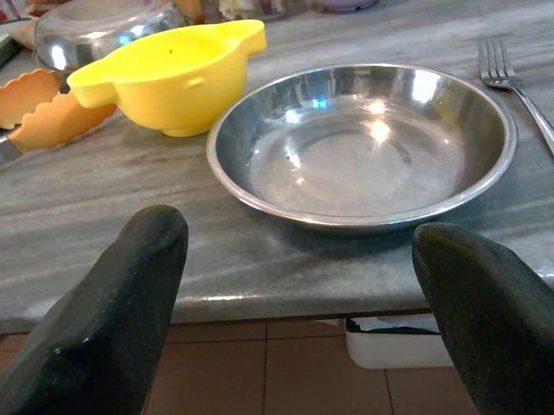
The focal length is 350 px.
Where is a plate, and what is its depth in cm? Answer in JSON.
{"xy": [363, 143], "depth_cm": 23.1}
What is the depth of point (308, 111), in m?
0.245
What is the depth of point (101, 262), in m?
0.068
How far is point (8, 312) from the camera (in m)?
0.173
